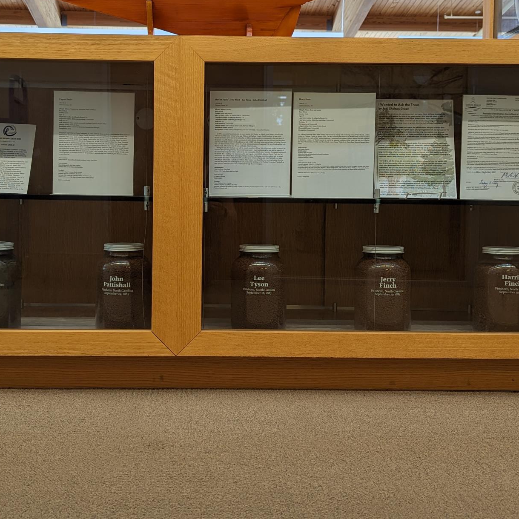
the signed proclamation document at pixel (250, 143) width, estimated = 0.7 feet
